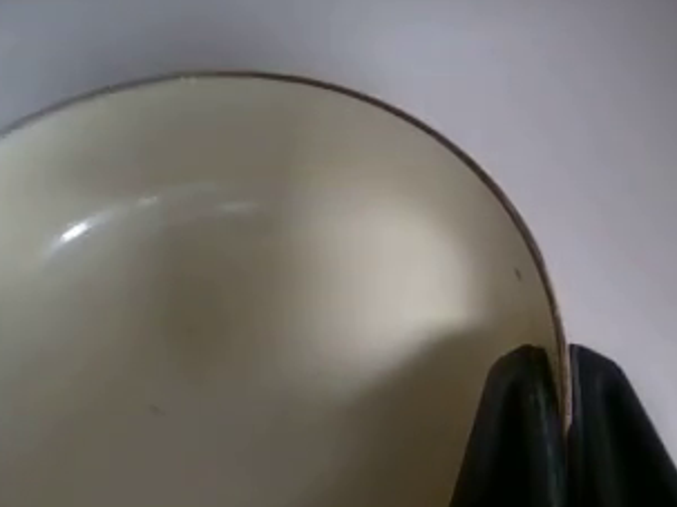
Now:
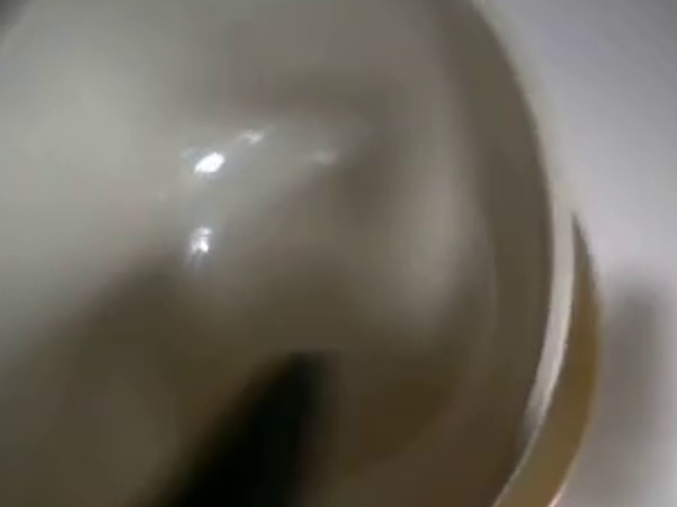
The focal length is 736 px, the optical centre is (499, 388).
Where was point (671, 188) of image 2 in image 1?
[658, 275]
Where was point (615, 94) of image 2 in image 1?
[605, 151]
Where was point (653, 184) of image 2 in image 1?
[637, 265]
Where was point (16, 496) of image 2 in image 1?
out of view
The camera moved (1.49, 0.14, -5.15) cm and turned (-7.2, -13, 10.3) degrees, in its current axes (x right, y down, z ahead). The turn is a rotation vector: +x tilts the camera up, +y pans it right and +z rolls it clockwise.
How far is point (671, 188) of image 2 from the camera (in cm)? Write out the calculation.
Match in image 1: (658, 275)
Lens distortion: small
Without the rotation = (658, 275) rotated by (7.2, 13, -10.3) degrees = (818, 119)
Shift in x = 818 - 671 = 147 px
Pixels from centre = 818 - 499 = 319 px
Depth = (focal length * move right - pixels from centre * move ahead) / shift = (736 * 1.49 - 319 * (-5.15)) / 147 = (1096.64 - (-1642.85)) / 147 = 2739.49 / 147 = 18.6 cm
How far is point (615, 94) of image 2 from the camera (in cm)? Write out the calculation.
Match in image 1: (605, 151)
Lens distortion: small
Without the rotation = (605, 151) rotated by (7.2, 13, -10.3) degrees = (735, -6)
Shift in x = 735 - 615 = 120 px
Pixels from centre = 735 - 499 = 236 px
Depth = (focal length * move right - pixels from centre * move ahead) / shift = (736 * 1.49 - 236 * (-5.15)) / 120 = (1096.64 - (-1215.4)) / 120 = 2312.04 / 120 = 19.3 cm
